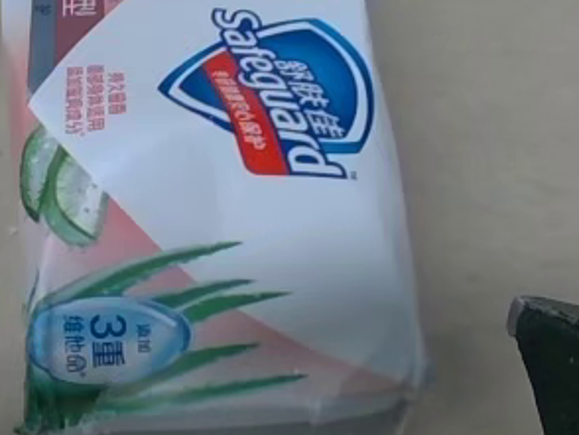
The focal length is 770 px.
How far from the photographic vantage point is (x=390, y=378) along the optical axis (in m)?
0.10

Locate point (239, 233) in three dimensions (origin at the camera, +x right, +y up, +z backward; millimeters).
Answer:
(-7, -2, -96)

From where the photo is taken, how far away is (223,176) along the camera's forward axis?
3.96 inches

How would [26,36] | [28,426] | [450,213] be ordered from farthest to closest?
1. [450,213]
2. [26,36]
3. [28,426]

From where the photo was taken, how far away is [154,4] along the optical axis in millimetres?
120

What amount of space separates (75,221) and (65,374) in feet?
0.06

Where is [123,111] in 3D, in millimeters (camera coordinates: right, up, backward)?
(-23, 15, -106)

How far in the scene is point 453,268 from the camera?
137mm

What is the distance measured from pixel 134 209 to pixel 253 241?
0.051ft

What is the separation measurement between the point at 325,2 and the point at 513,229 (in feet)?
0.17

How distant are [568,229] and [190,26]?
0.246 ft

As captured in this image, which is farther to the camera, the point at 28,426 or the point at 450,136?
the point at 450,136

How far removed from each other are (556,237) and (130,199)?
80 mm

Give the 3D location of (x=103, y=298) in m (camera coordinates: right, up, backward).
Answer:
(-0.023, -0.010, -0.092)

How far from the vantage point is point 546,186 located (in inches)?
5.84

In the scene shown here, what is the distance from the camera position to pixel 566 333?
0.09 m

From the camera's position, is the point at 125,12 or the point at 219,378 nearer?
the point at 219,378

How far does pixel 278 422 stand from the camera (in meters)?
0.10

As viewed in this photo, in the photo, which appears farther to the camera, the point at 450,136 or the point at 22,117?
the point at 450,136

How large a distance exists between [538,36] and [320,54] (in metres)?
0.07

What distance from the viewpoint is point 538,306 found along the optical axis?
102 mm

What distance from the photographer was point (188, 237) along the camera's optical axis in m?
0.10

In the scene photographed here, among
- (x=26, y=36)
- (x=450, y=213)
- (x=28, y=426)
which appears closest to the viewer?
(x=28, y=426)
